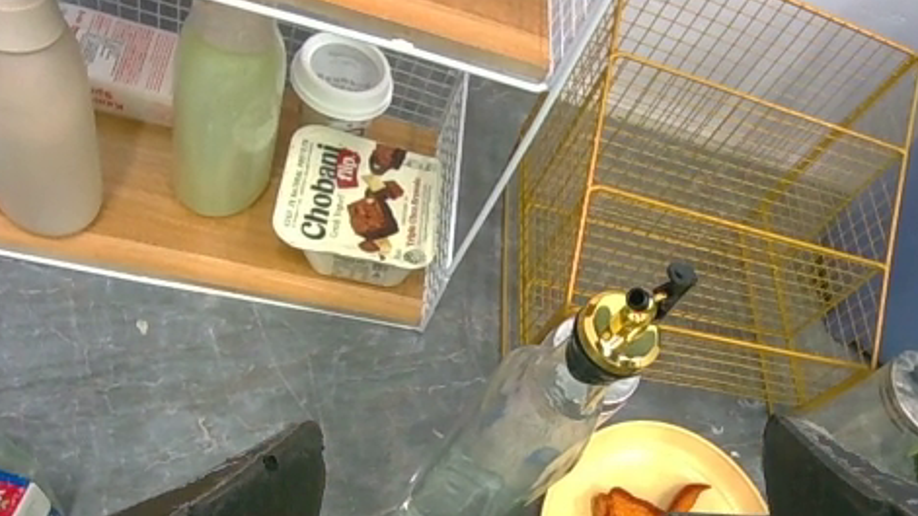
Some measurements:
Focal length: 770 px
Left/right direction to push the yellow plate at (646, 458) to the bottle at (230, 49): left.
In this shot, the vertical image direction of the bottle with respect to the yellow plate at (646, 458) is up.
